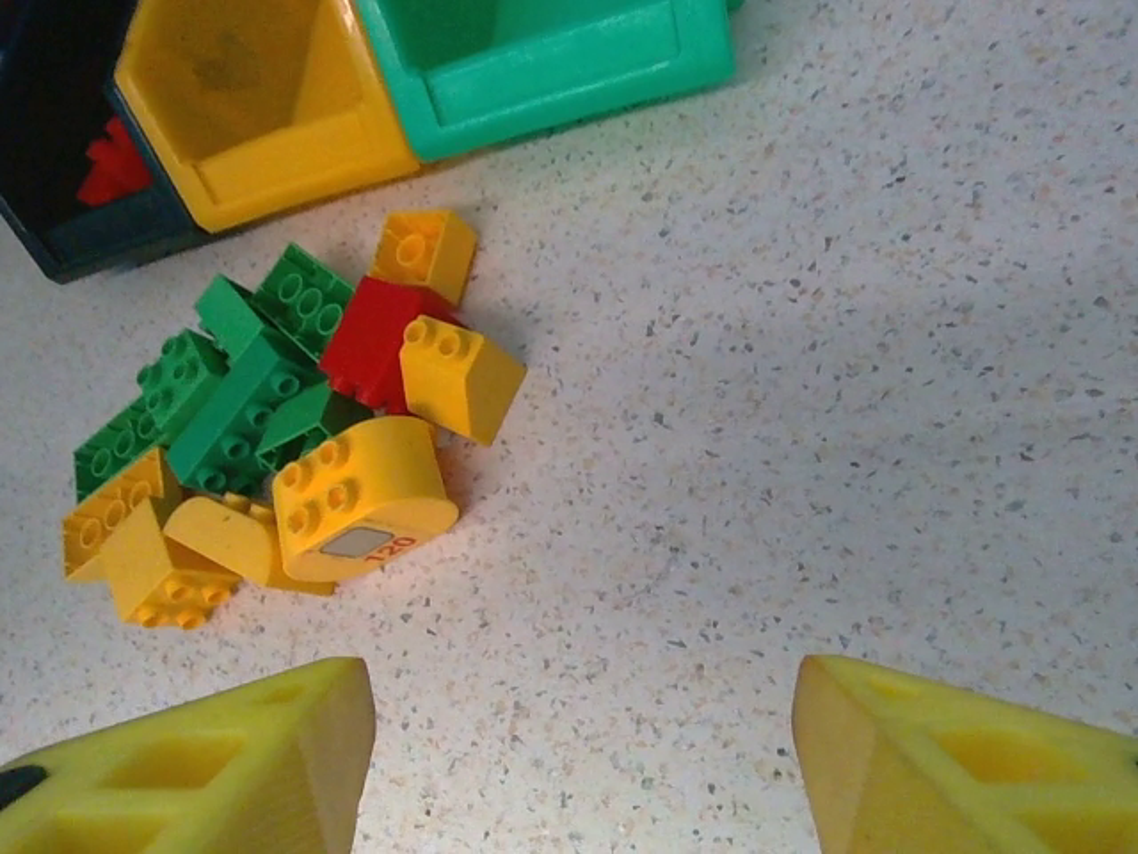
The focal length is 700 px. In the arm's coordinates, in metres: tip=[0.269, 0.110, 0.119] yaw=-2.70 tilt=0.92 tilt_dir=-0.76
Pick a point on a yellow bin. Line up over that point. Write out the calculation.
Yellow bin: at (251, 91)
Spot straight below the gripper: (757, 698)
Gap right in the image ≈ -0.205 m
Gap up in the image ≈ 0.275 m
Image right, in the arm's axes = (cos(yaw), sin(yaw)) = (cos(-2.70), sin(-2.70)) = (-0.904, -0.427)
Image up, in the arm's axes = (-sin(yaw), cos(yaw)) = (0.427, -0.904)
Move = gap right · image right + gap up · image up = -0.205 · (-0.904, -0.427) + 0.275 · (0.427, -0.904) = (0.303, -0.161) m
Target = tip + move = (0.269, 0.110) + (0.303, -0.161) = (0.572, -0.051) m
Length of the move = √(0.303² + (-0.161)²) = 0.343 m
Lined up already (within 0.02 m)? 0.343 ≥ 0.02, so no
